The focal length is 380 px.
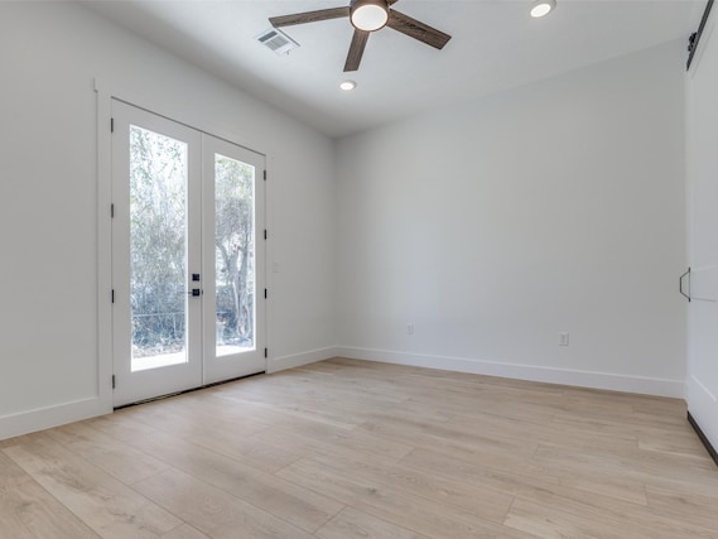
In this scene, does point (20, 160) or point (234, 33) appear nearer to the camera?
point (20, 160)

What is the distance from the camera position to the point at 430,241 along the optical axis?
4578 millimetres

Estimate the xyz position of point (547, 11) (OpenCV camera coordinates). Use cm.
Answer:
(139, -190, 284)

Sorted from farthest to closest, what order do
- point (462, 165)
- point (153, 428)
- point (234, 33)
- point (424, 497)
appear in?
point (462, 165), point (234, 33), point (153, 428), point (424, 497)

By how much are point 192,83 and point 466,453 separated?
3.86 m

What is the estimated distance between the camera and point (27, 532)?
60.3 inches

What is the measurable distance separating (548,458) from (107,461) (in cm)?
247

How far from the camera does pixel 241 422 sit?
2751 millimetres

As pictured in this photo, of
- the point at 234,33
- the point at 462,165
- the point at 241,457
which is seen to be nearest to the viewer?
the point at 241,457

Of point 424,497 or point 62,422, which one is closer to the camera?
point 424,497

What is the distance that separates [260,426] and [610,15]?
401cm

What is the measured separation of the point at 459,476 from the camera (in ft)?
6.44

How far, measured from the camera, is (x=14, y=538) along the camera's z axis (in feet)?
4.91

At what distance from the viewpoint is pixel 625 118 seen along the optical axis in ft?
11.4

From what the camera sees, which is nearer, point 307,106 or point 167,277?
point 167,277

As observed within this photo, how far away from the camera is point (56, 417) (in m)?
2.65

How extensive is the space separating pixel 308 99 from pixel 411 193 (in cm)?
163

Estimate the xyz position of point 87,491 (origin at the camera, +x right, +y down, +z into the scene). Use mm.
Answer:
(-1300, 1064, 1820)

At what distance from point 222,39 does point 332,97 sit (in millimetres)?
1350

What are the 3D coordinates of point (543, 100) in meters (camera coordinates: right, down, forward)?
(1.87, -1.71, 3.89)

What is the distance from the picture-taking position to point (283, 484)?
74.5 inches

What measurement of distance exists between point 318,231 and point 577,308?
10.4 ft

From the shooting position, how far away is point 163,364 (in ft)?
10.9
